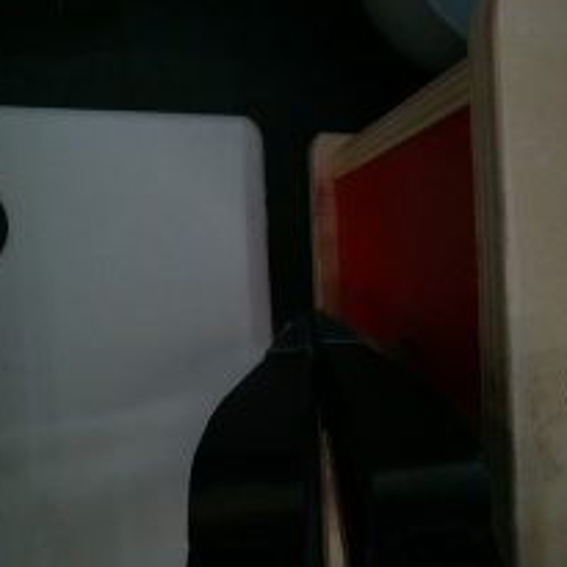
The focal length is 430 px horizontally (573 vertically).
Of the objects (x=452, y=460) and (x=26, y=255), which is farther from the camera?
(x=26, y=255)

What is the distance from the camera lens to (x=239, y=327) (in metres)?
0.18

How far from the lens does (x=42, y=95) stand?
15.9 centimetres

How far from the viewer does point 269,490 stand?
71 millimetres

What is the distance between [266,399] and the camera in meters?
0.09

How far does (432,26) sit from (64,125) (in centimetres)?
14.0

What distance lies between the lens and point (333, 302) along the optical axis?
17.8cm

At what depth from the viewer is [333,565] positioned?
0.18 meters

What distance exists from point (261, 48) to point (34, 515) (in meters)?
0.16

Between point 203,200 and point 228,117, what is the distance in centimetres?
2.9

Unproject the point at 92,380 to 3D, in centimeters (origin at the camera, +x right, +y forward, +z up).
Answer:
(-7.2, 16.3, -2.7)

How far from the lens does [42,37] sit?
15.9 cm

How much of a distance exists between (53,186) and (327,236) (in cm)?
10.5

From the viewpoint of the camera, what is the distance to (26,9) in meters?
0.15

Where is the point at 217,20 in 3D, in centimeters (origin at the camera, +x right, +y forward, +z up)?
(-2.8, 18.1, 8.3)

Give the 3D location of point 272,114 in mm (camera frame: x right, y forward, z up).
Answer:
(-5, 188, 55)

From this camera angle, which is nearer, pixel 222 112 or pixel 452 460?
pixel 452 460

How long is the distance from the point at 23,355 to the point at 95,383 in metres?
0.03

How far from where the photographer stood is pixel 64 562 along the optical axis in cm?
15.9

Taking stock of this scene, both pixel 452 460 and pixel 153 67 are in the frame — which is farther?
pixel 153 67

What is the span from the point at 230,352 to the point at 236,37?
0.329ft
